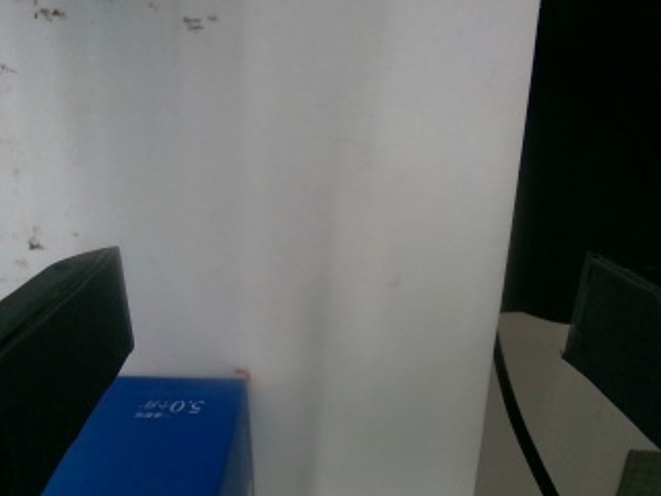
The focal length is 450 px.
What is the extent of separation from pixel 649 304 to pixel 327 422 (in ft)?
0.722

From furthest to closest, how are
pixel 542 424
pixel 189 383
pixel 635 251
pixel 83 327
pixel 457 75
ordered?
pixel 542 424 > pixel 635 251 > pixel 189 383 > pixel 457 75 > pixel 83 327

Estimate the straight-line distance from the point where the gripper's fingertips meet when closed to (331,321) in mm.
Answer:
141

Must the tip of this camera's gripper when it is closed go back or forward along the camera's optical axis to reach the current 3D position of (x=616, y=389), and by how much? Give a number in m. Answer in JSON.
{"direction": "back", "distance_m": 0.030}

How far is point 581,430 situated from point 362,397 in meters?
0.972

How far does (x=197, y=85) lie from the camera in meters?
0.213

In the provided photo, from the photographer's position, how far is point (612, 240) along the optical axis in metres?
0.345

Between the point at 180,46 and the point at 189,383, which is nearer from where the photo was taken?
the point at 180,46

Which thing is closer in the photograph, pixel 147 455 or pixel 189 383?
pixel 147 455

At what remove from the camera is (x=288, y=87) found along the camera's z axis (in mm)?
215

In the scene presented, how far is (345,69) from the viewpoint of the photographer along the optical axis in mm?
214

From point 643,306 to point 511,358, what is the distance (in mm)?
957

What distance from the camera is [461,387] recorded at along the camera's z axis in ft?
0.866

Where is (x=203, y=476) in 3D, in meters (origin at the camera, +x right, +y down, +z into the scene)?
(-0.054, 0.097, 0.187)

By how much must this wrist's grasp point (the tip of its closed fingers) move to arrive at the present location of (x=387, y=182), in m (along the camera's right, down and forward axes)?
(0.025, -0.040, 0.117)

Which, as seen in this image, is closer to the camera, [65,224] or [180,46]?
[180,46]

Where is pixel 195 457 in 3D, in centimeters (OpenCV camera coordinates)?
(-6.1, 9.4, 19.6)

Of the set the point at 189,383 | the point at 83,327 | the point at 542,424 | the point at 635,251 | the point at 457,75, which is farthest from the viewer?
the point at 542,424

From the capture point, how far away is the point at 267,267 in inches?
9.43

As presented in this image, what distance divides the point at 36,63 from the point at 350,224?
0.174 meters

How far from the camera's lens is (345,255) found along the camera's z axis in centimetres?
24.0

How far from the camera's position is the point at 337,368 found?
0.258 meters

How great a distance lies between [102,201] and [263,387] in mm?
137

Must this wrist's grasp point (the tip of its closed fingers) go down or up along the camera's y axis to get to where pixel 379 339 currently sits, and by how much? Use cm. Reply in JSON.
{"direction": "down", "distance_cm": 4.5}

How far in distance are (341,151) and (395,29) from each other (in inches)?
2.40

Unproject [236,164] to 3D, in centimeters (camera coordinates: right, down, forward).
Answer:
(-4.8, -4.2, 22.4)

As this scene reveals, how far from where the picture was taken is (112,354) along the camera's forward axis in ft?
0.271
